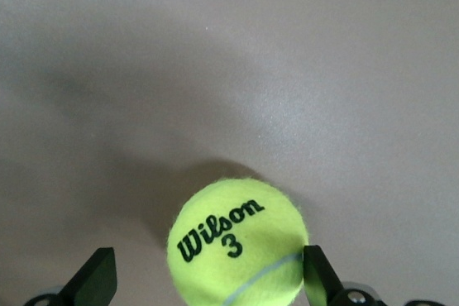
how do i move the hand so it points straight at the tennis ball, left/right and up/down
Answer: Jog 0.014 m right and 0.023 m up.
